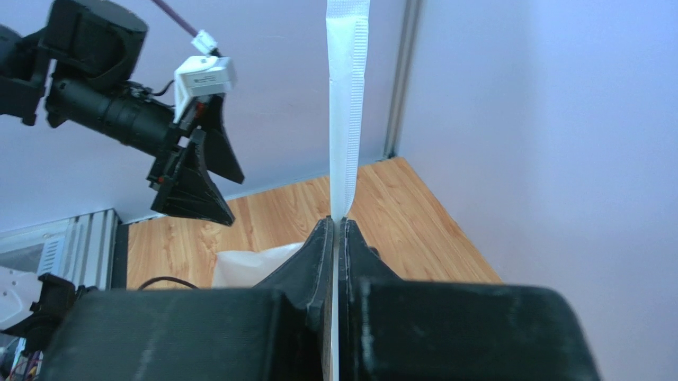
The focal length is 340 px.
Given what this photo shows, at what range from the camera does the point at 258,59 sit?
0.693m

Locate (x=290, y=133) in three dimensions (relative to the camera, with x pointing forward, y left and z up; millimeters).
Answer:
(840, 108, 137)

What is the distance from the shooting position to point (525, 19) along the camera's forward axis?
0.495 m

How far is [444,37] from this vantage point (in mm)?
668

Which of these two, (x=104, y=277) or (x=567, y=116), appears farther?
(x=104, y=277)

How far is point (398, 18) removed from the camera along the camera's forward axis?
737 mm

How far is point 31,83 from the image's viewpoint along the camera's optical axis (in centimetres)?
29.2

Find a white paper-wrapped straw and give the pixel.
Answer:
(348, 95)

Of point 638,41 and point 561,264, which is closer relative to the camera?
point 638,41

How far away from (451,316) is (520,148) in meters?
0.612

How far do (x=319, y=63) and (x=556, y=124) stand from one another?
47.1 cm

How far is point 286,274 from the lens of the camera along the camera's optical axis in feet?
0.291

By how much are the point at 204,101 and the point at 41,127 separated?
0.499 m

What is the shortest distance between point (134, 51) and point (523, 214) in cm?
60.8

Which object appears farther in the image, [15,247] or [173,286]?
[15,247]

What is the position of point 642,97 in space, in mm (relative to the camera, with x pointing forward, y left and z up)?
(383, -348, 104)

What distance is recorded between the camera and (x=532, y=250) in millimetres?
594

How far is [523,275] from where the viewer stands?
0.629m
